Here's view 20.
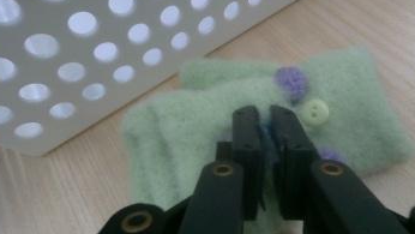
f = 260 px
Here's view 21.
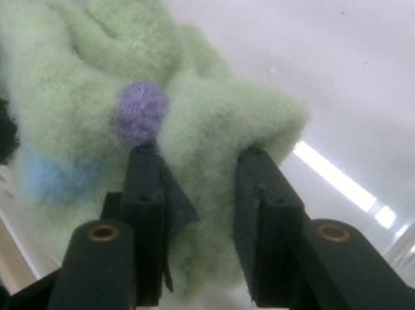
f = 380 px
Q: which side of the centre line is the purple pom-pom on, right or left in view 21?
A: left
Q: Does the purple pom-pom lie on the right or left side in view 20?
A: right
